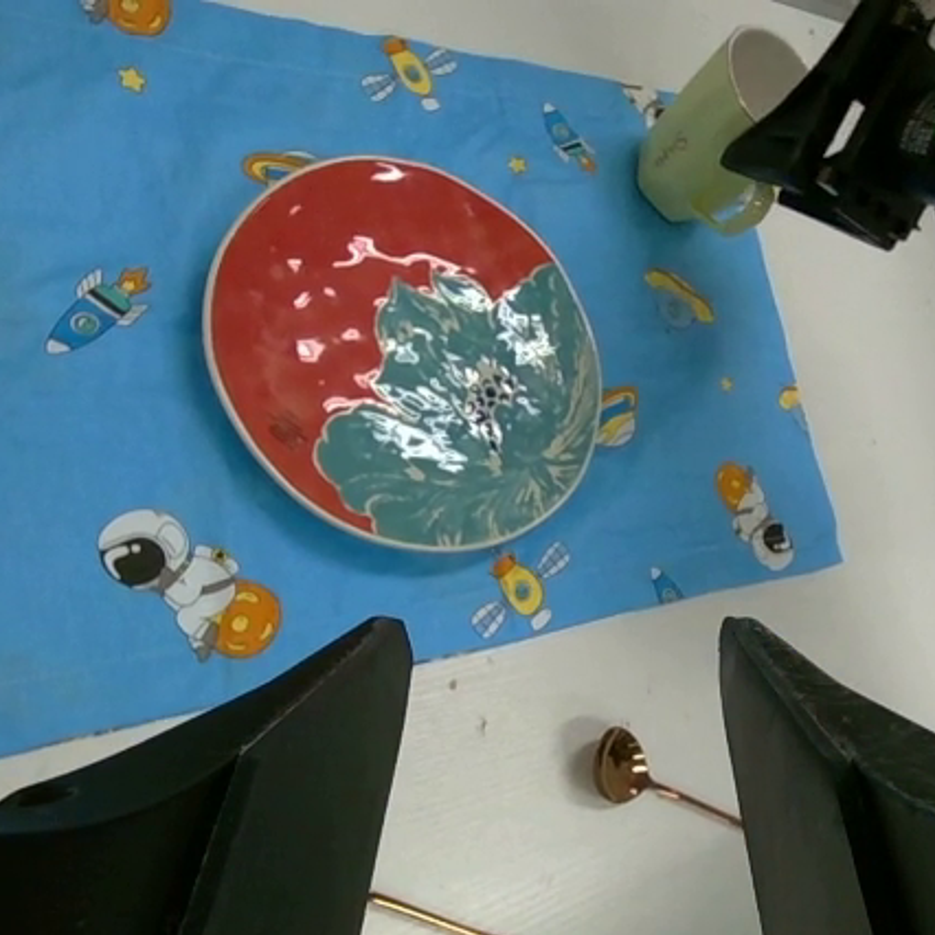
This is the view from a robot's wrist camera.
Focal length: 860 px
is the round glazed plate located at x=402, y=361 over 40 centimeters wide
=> nope
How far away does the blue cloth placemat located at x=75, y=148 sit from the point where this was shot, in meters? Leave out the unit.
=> 0.393
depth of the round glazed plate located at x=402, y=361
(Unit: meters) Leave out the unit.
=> 0.453
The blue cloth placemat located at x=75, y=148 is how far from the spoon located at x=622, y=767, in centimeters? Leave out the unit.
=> 40.3
